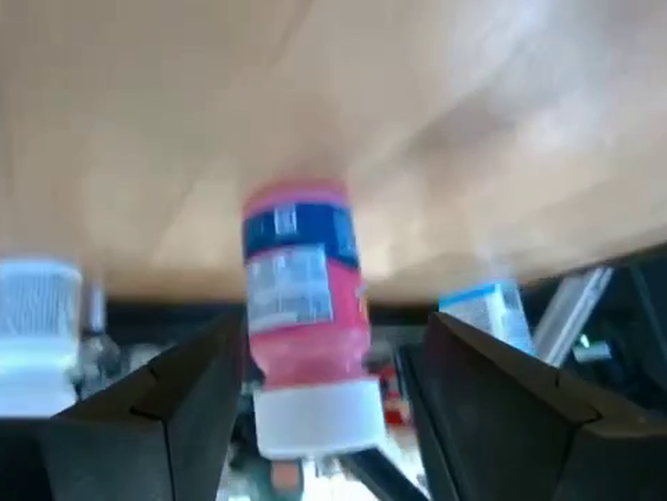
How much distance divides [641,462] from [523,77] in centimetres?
10.8

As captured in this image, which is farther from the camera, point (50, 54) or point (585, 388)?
point (50, 54)

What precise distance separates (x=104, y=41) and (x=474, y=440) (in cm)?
11.2

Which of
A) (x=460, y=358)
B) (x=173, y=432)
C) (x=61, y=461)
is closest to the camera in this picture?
(x=61, y=461)

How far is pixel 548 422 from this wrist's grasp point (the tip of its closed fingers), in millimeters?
53

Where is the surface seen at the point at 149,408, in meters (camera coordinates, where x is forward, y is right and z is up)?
(0.058, -0.025, -0.021)

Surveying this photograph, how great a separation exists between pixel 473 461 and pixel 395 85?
9.4 centimetres

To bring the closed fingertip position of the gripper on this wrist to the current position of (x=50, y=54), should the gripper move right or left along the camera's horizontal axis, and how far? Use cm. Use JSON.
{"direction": "left", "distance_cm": 6.4}

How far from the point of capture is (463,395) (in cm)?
8.9

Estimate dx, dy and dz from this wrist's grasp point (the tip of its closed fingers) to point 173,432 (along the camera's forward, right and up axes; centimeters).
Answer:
(-5.2, -2.2, -0.4)

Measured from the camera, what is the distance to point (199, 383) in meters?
0.067

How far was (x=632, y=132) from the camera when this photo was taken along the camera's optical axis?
17.4cm

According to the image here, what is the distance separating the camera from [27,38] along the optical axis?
9.0cm

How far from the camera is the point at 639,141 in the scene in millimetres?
182

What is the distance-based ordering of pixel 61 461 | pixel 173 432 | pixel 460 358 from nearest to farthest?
pixel 61 461
pixel 173 432
pixel 460 358

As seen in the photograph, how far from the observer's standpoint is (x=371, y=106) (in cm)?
13.2

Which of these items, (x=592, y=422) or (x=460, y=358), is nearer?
(x=592, y=422)

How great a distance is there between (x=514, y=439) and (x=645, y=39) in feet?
0.364

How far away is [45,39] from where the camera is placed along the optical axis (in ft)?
0.300

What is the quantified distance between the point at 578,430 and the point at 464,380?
0.029 m

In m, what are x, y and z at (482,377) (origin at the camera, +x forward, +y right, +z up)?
(0.082, 0.026, -0.023)

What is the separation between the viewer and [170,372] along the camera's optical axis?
0.229 feet

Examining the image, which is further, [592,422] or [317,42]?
[317,42]

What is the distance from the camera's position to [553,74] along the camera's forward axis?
0.131m

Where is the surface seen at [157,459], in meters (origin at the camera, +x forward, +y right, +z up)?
(0.053, -0.021, -0.025)
